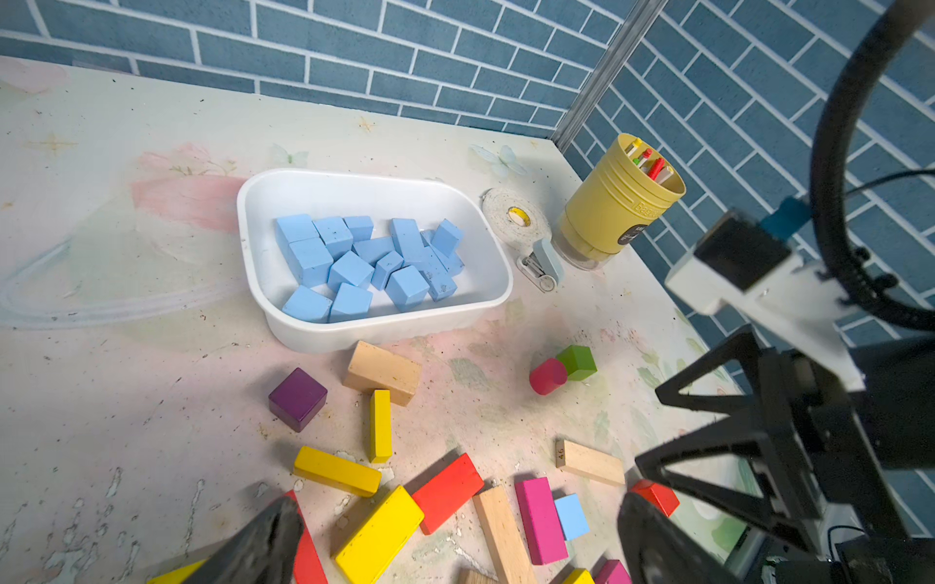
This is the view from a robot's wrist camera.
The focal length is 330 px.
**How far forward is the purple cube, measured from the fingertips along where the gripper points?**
4.9 inches

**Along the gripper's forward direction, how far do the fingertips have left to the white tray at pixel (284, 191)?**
10.1 inches

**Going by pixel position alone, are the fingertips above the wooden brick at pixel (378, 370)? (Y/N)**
N

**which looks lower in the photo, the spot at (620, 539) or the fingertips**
The spot at (620, 539)

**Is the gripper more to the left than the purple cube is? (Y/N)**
N

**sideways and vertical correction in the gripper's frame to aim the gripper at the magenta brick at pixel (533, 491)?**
Right: 2.7 inches / down: 6.8 inches

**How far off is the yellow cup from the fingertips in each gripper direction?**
Right: 8.5 inches / up: 0.6 inches / forward: 15.3 inches

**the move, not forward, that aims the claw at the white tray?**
Left: 6.3 inches / up: 1.8 inches

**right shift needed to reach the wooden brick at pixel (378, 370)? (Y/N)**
N

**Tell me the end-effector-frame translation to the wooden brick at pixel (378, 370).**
Left: 2.6 inches / down: 3.0 inches / forward: 6.4 inches

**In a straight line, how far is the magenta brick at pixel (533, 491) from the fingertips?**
8.9 inches

